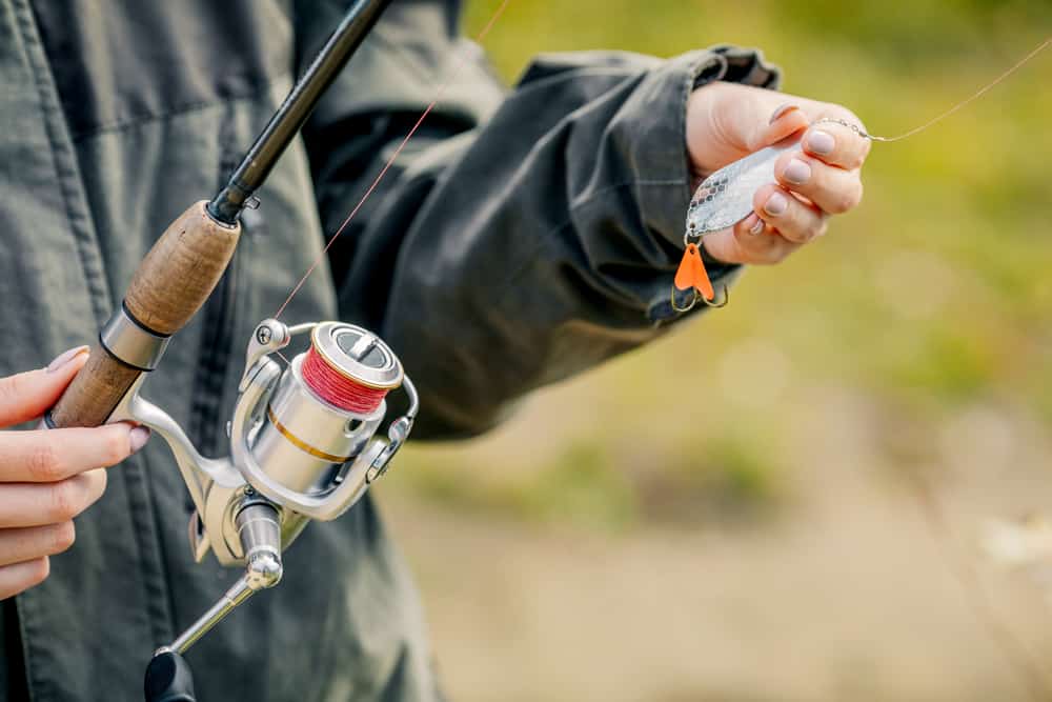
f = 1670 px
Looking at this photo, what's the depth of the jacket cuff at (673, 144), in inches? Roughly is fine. 29 in.
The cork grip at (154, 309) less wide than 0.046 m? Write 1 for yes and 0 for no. 1
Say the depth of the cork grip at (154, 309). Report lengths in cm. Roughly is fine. 67 cm.
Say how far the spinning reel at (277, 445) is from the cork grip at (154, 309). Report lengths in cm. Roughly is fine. Roughly 7 cm in a straight line.
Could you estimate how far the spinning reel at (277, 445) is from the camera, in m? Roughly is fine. 0.69 m from the camera.
